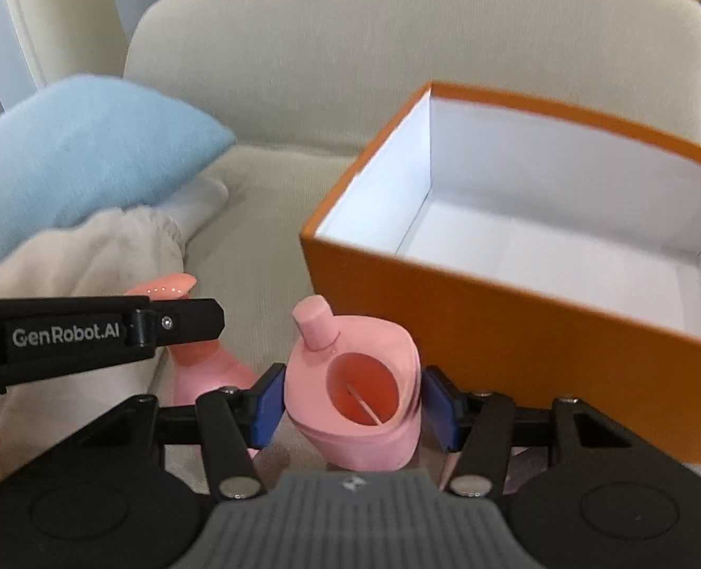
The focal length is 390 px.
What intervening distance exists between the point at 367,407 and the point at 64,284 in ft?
0.829

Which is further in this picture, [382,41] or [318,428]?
[382,41]

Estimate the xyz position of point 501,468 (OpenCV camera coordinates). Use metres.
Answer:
(0.027, 0.033, 0.061)

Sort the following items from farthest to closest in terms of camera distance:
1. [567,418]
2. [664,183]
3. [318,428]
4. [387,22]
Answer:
[387,22] > [664,183] > [318,428] > [567,418]

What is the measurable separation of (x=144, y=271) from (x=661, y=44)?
54.7 cm

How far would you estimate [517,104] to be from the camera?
10.47 inches

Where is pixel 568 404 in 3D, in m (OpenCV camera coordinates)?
(0.051, 0.029, 0.079)

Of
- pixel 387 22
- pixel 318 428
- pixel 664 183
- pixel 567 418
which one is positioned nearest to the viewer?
pixel 567 418

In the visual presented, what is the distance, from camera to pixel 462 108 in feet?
0.942

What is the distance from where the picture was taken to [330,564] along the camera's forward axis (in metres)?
0.041

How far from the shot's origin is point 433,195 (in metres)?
0.356

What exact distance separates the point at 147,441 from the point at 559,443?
0.272 ft

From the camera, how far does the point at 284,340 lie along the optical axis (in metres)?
0.277

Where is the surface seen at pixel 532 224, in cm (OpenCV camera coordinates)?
(16.5, -5.4, 32.5)

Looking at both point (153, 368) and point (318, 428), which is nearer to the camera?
point (318, 428)

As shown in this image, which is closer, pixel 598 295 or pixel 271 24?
pixel 598 295

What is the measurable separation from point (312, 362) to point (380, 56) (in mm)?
370

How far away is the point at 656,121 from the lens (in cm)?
27.6

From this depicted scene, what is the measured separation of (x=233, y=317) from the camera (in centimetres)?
29.9

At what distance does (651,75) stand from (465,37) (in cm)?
20.0

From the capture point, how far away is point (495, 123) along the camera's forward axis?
0.284m

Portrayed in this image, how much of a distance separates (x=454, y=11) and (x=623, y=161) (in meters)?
0.228

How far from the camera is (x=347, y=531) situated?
47mm
